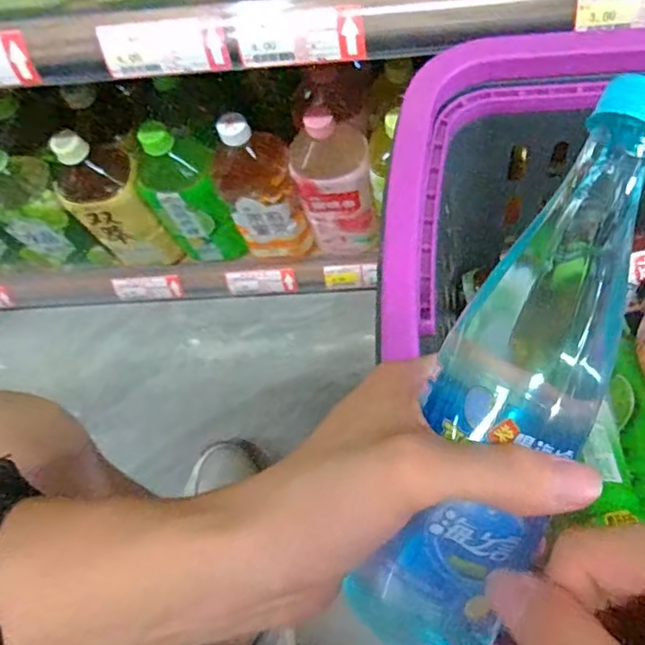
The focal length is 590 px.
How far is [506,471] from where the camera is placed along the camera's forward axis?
0.189 metres

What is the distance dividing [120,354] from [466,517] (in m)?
0.805

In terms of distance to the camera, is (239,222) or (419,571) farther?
(239,222)

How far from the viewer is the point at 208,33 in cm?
45.3

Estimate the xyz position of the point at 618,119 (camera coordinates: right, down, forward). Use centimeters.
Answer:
(11.4, -7.8, 21.4)

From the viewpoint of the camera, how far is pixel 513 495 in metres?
0.187

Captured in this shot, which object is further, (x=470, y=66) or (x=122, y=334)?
(x=122, y=334)

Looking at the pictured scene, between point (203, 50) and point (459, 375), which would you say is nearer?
point (459, 375)

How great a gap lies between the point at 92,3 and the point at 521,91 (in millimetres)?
320

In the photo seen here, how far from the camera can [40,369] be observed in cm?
94.3

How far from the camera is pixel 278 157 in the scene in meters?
0.671

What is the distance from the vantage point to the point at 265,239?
74.1cm

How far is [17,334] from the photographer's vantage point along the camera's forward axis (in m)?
0.948

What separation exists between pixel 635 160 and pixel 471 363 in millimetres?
99

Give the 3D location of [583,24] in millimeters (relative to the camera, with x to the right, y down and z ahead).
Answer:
(190, -217, 408)

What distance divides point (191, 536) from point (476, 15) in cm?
40.7

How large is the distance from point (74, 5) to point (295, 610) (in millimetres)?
445

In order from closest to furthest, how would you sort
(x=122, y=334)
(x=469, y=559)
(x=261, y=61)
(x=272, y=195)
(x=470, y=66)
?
(x=469, y=559) → (x=470, y=66) → (x=261, y=61) → (x=272, y=195) → (x=122, y=334)

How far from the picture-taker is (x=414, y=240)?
37.4 cm

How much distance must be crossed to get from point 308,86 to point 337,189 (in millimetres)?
113

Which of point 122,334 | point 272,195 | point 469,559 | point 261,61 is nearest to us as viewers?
point 469,559

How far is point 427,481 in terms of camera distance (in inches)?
7.49

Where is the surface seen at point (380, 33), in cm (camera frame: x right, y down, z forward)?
(4.4, -21.5, 43.6)
